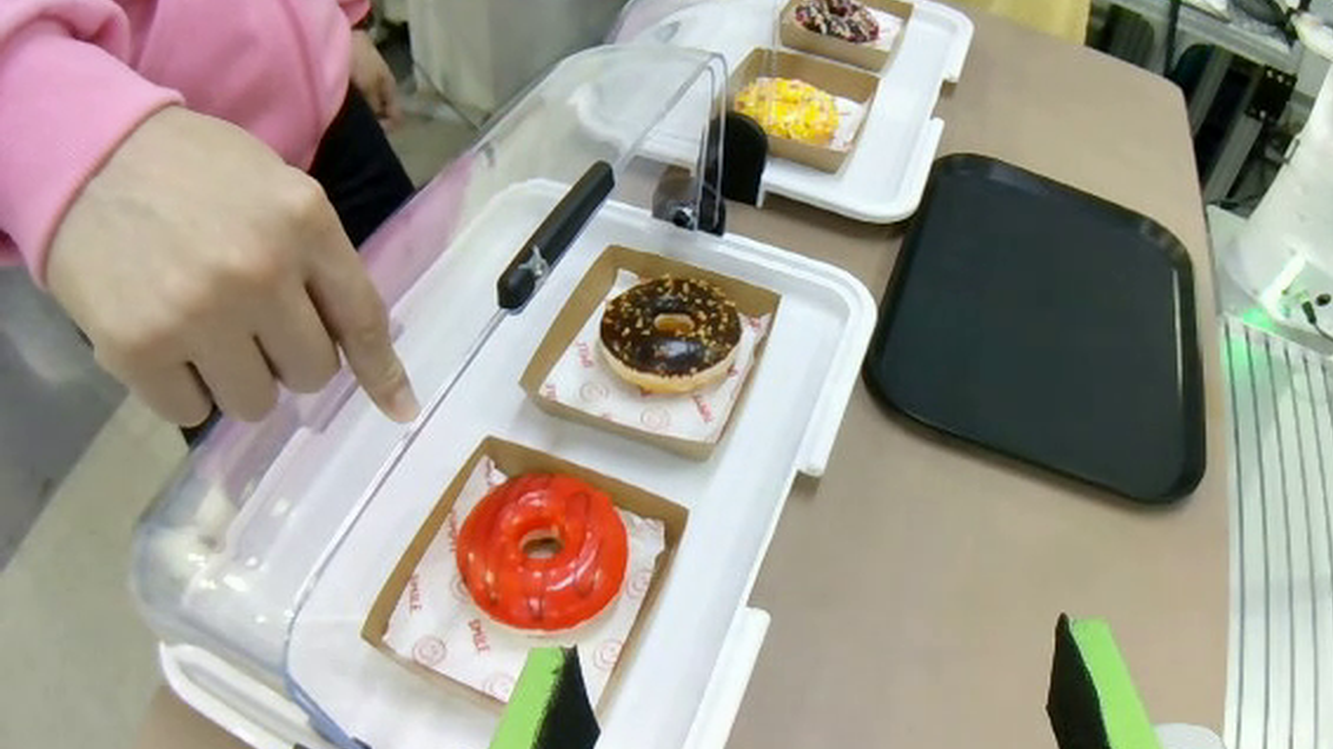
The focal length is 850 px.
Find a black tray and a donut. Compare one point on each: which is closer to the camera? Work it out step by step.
Black tray: pixel (1039, 323), depth ≈ 65.3 cm
Donut: pixel (542, 547), depth ≈ 45.8 cm
Depths: 45.8 < 65.3
Closer to the camera: donut
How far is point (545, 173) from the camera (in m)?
0.42
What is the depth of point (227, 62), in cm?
55.4
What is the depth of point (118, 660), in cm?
118.3
